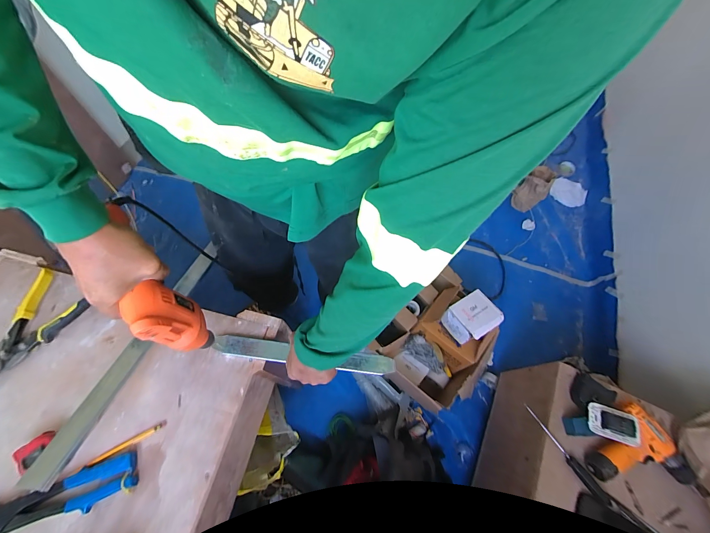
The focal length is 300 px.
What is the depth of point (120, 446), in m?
0.513
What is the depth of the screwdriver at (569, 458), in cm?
69.1
